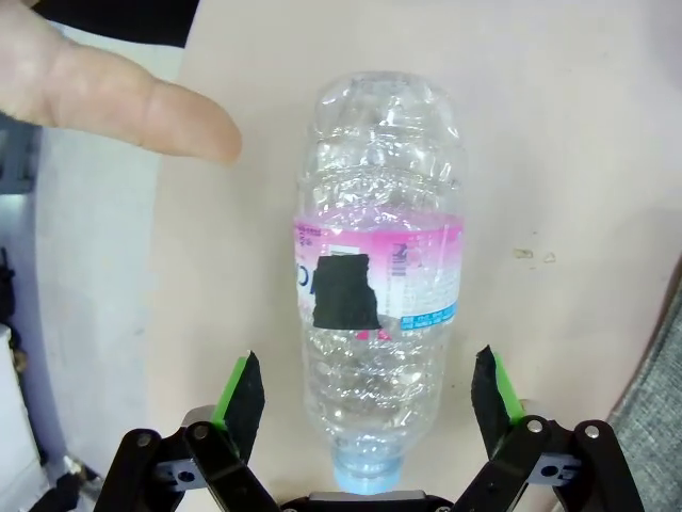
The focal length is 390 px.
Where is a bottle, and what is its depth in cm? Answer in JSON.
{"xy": [379, 218], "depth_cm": 11.0}
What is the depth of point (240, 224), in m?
0.17
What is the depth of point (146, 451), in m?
0.08
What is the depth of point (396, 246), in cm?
11.0
